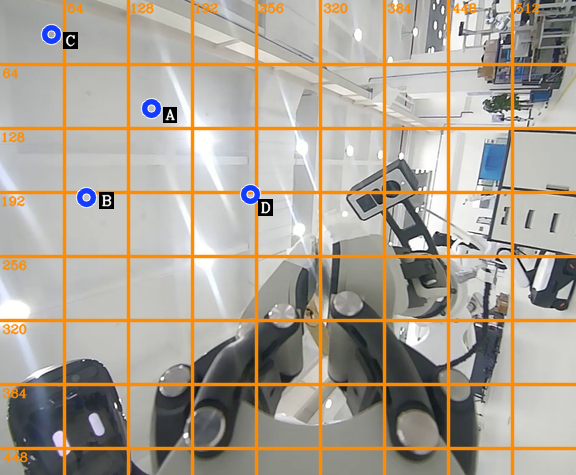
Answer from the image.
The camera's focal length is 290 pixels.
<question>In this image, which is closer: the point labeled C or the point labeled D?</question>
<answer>point labeled C</answer>
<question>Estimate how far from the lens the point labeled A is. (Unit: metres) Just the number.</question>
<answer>3.13</answer>
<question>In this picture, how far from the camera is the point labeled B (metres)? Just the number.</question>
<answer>2.83</answer>
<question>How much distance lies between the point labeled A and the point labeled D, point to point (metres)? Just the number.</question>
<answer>1.64</answer>
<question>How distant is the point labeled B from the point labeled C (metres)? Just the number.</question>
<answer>1.43</answer>
